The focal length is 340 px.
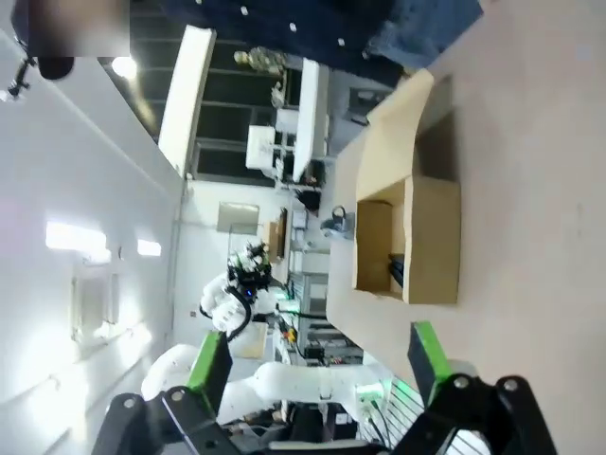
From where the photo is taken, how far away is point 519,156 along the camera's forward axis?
13.52 inches

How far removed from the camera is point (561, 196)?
0.917 ft

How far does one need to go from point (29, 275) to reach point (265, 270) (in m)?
1.777

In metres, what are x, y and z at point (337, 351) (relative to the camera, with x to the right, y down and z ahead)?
(0.254, 0.862, 2.427)

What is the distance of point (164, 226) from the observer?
5.293 metres

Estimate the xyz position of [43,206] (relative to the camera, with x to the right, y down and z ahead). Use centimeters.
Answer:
(-181.2, -20.0, 188.6)

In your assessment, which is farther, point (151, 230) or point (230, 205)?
point (230, 205)

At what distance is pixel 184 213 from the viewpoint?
20.438ft

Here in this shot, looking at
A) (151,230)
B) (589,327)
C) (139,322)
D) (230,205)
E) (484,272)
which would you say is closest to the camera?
(589,327)

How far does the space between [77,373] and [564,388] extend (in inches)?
126.52

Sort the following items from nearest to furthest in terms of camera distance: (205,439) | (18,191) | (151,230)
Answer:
1. (205,439)
2. (18,191)
3. (151,230)

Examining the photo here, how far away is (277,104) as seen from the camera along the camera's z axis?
21.133 feet

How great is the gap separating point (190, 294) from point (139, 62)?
486.2 cm

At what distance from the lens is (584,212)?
0.811 feet

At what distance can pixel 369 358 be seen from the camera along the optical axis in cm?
105.0

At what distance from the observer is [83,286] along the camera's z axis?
2.524m

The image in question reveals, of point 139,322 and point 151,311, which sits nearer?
point 139,322

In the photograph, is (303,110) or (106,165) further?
(106,165)

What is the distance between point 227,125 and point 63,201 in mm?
4817

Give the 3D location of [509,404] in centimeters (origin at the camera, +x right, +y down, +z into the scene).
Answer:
(6.1, 5.0, 7.9)

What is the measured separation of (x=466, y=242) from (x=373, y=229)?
25.7 centimetres

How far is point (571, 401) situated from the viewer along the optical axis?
227 millimetres

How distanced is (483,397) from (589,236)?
0.865 ft
